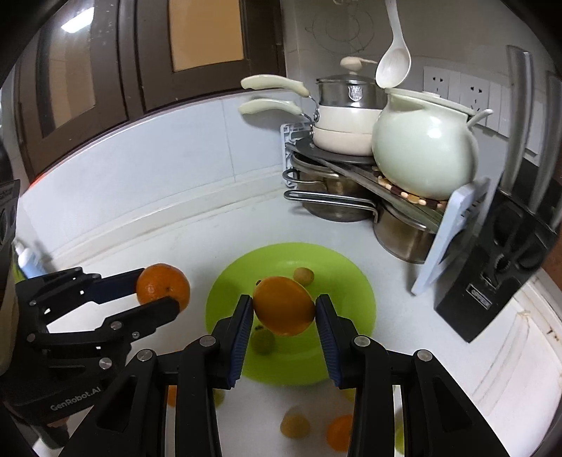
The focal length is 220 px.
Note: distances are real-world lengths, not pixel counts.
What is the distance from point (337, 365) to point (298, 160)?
37.3 cm

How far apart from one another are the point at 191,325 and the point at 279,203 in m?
0.33

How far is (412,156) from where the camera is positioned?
0.648 feet

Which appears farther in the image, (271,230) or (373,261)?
(271,230)

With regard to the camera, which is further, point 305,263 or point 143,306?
point 305,263

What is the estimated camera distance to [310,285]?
0.30 m

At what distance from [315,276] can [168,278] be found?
0.22 metres

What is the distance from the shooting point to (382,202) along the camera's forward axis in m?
0.32

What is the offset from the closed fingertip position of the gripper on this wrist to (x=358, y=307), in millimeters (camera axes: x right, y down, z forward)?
(94, 48, 126)

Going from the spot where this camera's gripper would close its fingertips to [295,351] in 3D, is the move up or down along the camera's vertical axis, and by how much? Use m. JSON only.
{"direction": "down", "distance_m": 0.090}

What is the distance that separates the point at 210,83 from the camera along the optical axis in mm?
383

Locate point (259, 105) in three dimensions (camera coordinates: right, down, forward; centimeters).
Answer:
(-4.8, -26.7, 36.6)

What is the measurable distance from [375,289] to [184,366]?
0.946 ft

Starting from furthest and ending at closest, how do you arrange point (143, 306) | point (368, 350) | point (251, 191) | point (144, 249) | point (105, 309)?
point (251, 191), point (144, 249), point (105, 309), point (143, 306), point (368, 350)

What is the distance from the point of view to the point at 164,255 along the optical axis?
380mm

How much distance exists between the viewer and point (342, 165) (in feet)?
1.07

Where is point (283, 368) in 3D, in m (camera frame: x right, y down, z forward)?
(-0.001, 0.137, 0.204)

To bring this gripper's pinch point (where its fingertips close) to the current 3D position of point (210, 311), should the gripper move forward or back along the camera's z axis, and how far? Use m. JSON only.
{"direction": "forward", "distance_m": 0.132}

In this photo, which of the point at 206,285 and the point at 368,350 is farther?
the point at 206,285

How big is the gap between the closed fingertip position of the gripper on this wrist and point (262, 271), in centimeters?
19.7

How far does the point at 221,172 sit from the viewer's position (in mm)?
467

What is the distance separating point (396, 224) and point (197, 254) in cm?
34.5

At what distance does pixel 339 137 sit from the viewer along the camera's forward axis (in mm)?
328

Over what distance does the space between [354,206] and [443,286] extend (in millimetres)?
204

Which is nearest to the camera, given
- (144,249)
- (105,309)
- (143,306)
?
(143,306)

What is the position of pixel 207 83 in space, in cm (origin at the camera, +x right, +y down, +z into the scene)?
(-17.7, -36.5, 37.9)

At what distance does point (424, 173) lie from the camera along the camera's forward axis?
0.649ft
